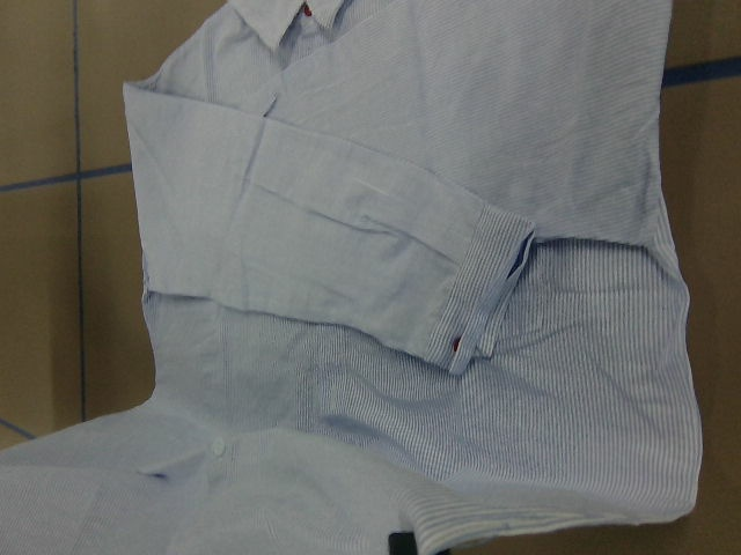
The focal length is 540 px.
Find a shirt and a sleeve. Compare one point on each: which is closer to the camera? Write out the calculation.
Shirt: pixel (415, 300), depth: about 38.5 cm
Sleeve: pixel (271, 216), depth: about 47.2 cm
Compare the depths: 38.5 < 47.2
Answer: shirt
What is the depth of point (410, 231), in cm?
38.9
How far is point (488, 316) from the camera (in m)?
0.354
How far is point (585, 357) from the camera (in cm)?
32.7
